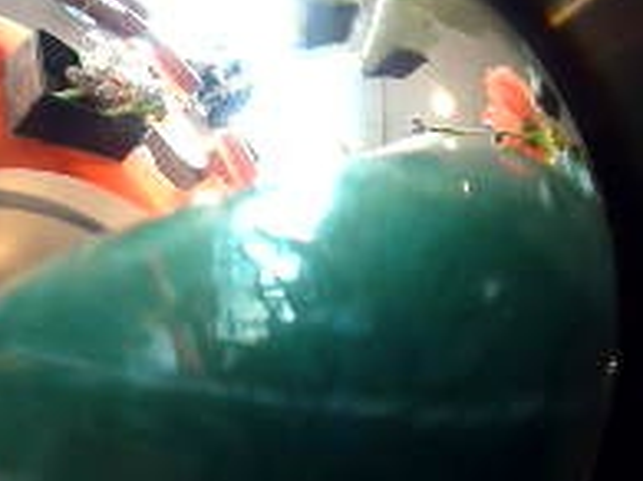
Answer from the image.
sensor-to-spot at (173, 140) distance (inches)	57.1
distance camera to the spot at (324, 140) (inches)	222.1
distance from the spot at (77, 123) to the spot at (209, 182) (inches)	81.8
spatial distance the spot at (57, 110) to the spot at (146, 123) (inches)	13.0
closer: the spot at (77, 123) or the spot at (209, 182)	spot at (77, 123)
the spot at (146, 123) depth from viewpoint (inches)	24.7
the spot at (57, 110) z-depth (inches)	12.0
depth at the spot at (93, 143) (inches)	18.2
